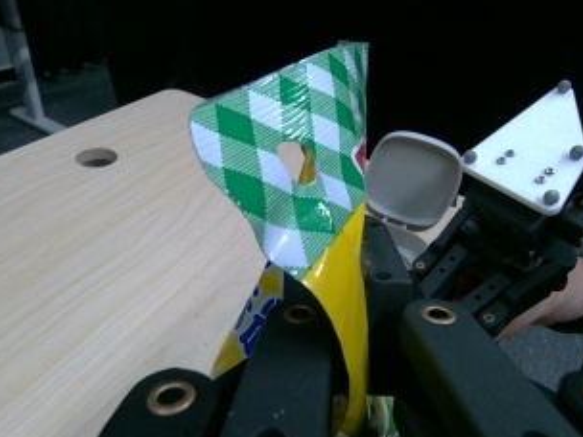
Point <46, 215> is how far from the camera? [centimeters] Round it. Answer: The camera is 45 centimeters from point <46, 215>.
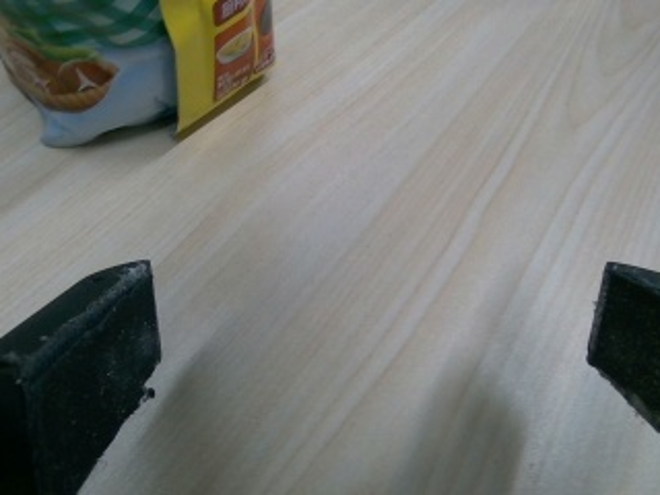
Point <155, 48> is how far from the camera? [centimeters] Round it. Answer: The camera is 11 centimeters from point <155, 48>.
